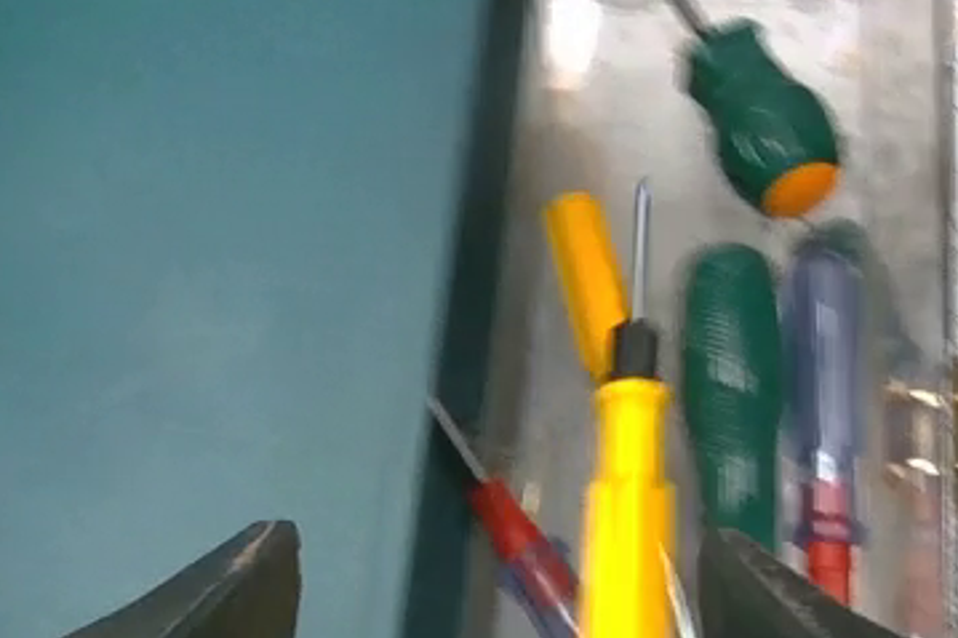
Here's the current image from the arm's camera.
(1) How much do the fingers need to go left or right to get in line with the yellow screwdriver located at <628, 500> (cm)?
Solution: right: 3.2 centimeters
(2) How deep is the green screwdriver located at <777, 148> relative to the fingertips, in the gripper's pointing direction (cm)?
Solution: 15.7 centimeters
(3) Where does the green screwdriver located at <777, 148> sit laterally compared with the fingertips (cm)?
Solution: right: 7.4 centimeters
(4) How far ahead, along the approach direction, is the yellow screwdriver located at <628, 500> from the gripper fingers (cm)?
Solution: 7.2 centimeters
